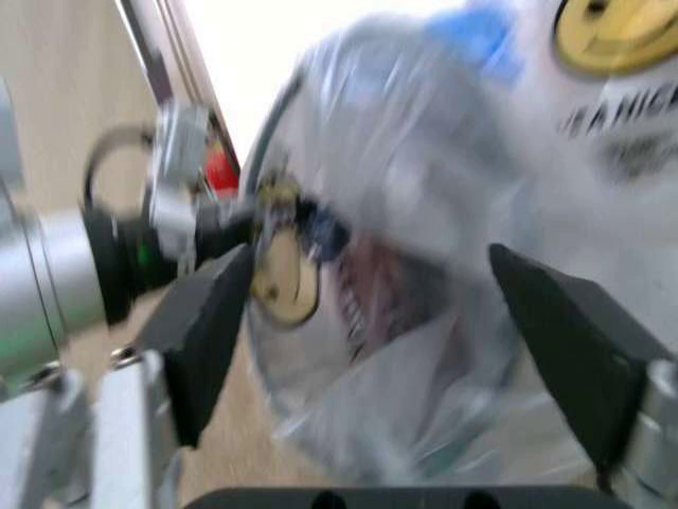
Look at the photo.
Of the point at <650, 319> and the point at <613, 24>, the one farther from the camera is the point at <650, 319>.
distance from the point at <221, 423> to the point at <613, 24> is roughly 84.2 cm
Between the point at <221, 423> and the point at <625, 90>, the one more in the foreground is the point at <625, 90>.
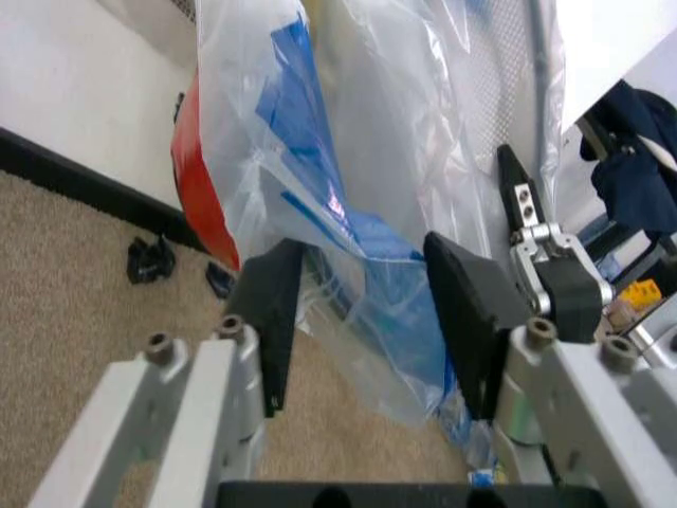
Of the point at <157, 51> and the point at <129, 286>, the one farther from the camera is the point at <129, 286>.
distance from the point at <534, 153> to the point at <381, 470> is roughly 55.7 cm
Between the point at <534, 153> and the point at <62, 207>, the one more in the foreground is the point at <534, 153>.
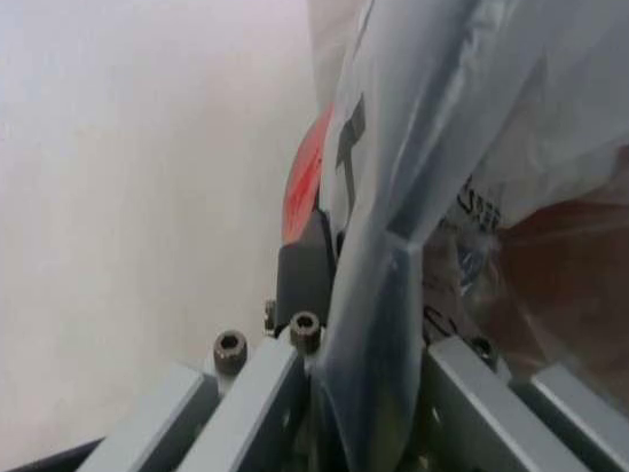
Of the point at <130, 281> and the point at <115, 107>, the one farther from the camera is the point at <130, 281>.
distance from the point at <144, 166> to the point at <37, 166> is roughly 11.0 cm
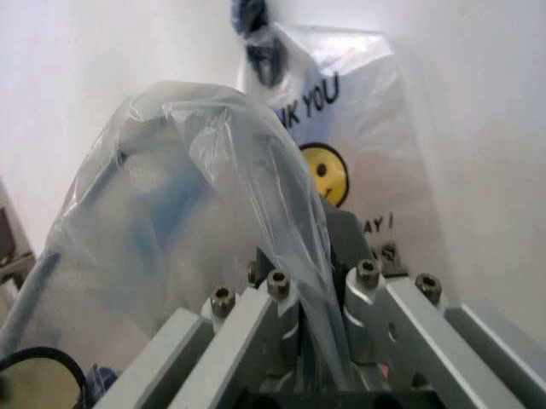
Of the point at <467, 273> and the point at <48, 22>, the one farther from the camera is the point at <48, 22>.
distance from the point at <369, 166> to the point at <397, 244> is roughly 9.1 cm
